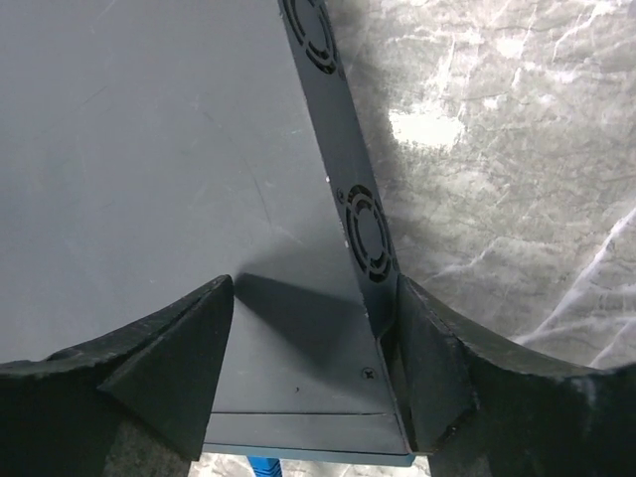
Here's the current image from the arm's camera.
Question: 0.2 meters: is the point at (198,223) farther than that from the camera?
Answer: No.

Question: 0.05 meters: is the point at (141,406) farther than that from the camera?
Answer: Yes.

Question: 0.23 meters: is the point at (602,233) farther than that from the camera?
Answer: No.

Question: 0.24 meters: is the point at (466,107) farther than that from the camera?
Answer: No.

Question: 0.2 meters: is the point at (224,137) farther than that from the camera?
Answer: No.

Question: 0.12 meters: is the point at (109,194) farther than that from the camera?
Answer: Yes.

